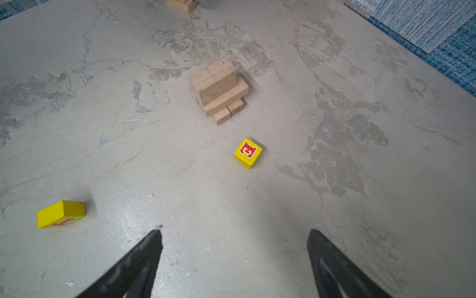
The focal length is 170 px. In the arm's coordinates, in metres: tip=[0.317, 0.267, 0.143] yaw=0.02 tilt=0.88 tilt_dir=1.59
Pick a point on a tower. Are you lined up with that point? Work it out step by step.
Tower: at (218, 87)
Going straight down, the gripper lands at: (233, 232)
Offset right in the image ≈ -0.021 m
Offset up in the image ≈ 0.168 m
Image right, in the arm's axes = (cos(yaw), sin(yaw)) = (cos(0.02), sin(0.02)) = (1.000, 0.020)
Image up, in the arm's axes = (-sin(yaw), cos(yaw)) = (-0.020, 1.000)
Move = offset right · image right + offset up · image up = -0.021 · (1.000, 0.020) + 0.168 · (-0.020, 1.000) = (-0.024, 0.168) m
Goal = tip + move = (0.317, 0.267) + (-0.024, 0.168) = (0.293, 0.435) m
Distance to move = √((-0.024)² + 0.168²) = 0.170 m
Lined up (within 0.02 m)? 0.170 ≥ 0.02, so no
